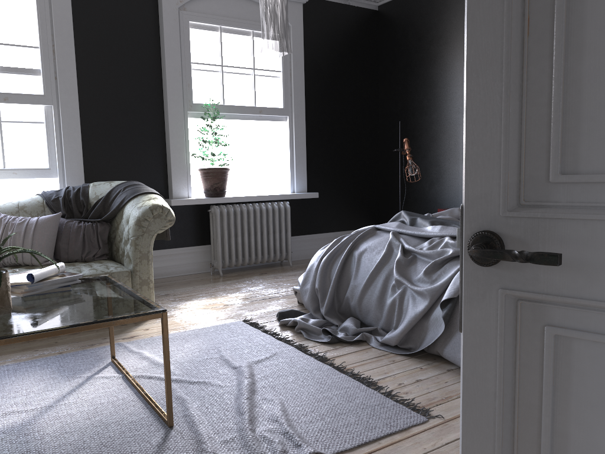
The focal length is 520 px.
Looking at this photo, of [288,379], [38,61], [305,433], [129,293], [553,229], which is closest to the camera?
[553,229]

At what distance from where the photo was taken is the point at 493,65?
1089 millimetres

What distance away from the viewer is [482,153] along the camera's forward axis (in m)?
1.12

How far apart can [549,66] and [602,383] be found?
63 centimetres

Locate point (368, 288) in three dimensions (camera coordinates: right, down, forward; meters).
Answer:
(0.48, 0.37, 3.78)

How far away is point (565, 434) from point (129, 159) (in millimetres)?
5464

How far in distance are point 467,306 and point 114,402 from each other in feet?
7.10

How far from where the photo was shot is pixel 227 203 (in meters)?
6.49

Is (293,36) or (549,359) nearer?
(549,359)

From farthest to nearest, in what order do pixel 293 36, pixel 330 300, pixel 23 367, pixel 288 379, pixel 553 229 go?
pixel 293 36 > pixel 330 300 > pixel 23 367 > pixel 288 379 > pixel 553 229

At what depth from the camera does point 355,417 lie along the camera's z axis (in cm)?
248

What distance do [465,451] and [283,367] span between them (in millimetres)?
2013

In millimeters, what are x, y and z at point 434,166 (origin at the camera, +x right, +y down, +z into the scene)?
(1739, -936, 6899)

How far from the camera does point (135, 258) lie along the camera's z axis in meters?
4.27

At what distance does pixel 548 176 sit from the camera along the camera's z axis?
3.47 ft

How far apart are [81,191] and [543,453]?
4621mm

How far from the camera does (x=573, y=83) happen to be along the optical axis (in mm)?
1011

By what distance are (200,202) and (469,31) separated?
5.10 meters

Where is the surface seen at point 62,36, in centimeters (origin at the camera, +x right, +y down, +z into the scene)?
(-238, -200, 520)

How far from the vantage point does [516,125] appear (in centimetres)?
108

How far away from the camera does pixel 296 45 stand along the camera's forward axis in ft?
21.9

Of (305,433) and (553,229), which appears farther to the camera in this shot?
(305,433)

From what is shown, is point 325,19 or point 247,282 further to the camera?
point 325,19
